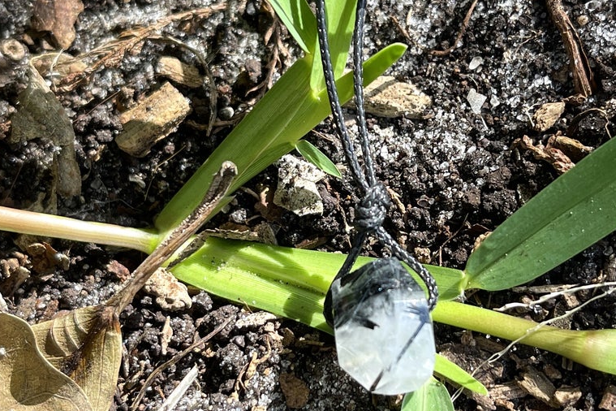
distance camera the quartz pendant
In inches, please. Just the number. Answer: 6.8
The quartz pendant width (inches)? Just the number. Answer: 0.5
